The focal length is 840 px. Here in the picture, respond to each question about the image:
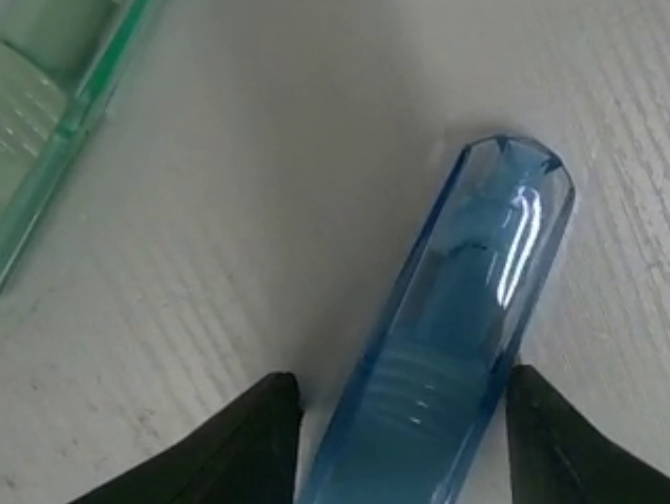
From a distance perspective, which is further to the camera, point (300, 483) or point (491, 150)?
point (300, 483)

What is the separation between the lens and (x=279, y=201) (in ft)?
0.474

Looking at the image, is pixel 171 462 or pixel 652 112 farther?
pixel 652 112

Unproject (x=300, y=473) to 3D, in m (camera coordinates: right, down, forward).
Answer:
(-0.006, 0.041, 0.154)

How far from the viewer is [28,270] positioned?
0.152 meters

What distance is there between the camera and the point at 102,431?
15.9 centimetres

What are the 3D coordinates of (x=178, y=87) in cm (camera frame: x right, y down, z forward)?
(-2.5, -2.7, 14.1)

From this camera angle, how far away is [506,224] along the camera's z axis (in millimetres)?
133

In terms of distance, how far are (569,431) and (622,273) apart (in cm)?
4.6

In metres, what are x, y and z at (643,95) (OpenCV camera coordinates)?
(0.051, -0.026, 0.133)

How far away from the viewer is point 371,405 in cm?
14.0

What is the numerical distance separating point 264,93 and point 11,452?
0.273 feet

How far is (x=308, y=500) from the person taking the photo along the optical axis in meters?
0.146

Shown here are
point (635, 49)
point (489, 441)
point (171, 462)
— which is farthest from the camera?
point (489, 441)

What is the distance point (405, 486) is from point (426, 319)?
2.9 centimetres

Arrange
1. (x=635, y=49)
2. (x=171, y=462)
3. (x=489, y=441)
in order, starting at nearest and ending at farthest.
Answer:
(x=171, y=462) < (x=635, y=49) < (x=489, y=441)

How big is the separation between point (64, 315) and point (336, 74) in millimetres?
65

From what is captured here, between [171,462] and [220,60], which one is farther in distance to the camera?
[220,60]

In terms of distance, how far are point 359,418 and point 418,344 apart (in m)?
0.017

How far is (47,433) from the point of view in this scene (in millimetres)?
161

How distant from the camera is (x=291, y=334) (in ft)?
0.494

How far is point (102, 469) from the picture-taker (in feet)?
0.529
